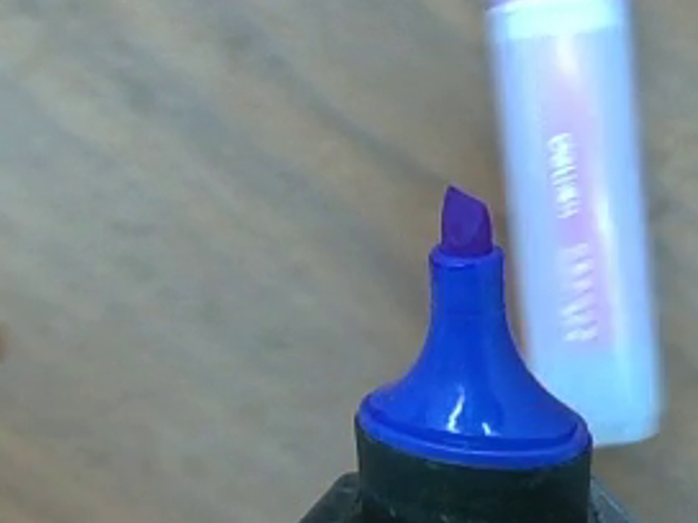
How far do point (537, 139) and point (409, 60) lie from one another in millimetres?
31

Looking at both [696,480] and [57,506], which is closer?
[696,480]

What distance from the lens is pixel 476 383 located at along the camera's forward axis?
10.6 centimetres

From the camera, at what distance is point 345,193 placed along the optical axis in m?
0.194

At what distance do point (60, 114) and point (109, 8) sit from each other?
0.022 m

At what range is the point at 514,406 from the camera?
10.6 cm

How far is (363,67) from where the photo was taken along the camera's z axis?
0.628ft

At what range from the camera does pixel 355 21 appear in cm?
19.1

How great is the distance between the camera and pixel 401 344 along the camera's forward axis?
7.67 inches

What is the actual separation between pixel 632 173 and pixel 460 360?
0.081m

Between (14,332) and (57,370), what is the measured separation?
11 mm

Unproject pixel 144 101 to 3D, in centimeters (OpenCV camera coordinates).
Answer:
(-3.7, -2.9, 19.9)

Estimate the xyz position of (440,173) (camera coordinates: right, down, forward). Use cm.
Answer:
(1.7, -1.6, 19.0)

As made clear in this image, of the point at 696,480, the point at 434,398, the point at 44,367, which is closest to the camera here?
the point at 434,398

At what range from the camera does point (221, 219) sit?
199 mm

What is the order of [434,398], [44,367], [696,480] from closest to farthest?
[434,398] → [696,480] → [44,367]

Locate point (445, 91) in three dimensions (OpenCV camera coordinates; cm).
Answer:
(1.8, -3.1, 18.9)

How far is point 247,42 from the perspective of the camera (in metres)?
0.195

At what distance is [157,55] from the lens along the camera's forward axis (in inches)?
7.80

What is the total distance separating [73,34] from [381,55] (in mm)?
58

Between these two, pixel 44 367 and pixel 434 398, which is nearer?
pixel 434 398

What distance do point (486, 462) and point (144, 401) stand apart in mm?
116
